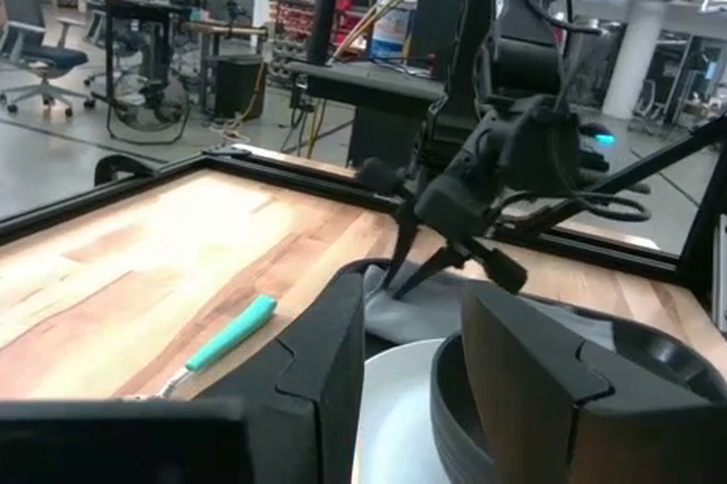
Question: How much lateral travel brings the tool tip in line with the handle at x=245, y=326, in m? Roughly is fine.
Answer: left 0.11 m

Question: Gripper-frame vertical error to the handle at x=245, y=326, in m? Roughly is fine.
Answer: down 0.18 m

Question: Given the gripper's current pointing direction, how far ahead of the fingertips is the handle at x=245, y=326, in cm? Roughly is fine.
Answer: approx. 26 cm

